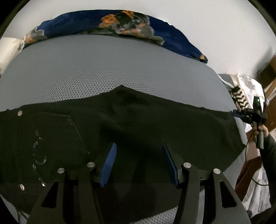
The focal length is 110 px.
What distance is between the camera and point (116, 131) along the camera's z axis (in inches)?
5.89

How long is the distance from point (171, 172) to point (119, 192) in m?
0.07

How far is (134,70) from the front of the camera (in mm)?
261

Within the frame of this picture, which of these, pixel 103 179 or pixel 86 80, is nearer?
pixel 103 179

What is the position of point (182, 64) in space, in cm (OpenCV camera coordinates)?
(19.3, -22.3, 38.9)

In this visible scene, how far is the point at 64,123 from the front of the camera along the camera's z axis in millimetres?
132

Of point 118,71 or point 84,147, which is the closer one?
point 84,147

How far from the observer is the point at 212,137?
196 millimetres

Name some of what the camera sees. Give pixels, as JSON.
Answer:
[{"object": "white cloth", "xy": [248, 84]}, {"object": "grey mesh mattress", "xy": [106, 68]}, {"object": "dark blue floral cloth", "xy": [110, 22]}]

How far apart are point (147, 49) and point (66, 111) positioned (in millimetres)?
364

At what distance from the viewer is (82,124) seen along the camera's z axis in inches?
5.54

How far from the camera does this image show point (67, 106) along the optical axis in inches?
5.85

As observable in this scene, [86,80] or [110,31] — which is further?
[110,31]

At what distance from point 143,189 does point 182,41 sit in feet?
1.93

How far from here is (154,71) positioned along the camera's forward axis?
0.937 ft

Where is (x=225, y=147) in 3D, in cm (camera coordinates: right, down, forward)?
(21.6, 7.5, 19.0)

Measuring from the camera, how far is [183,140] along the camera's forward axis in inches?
6.98
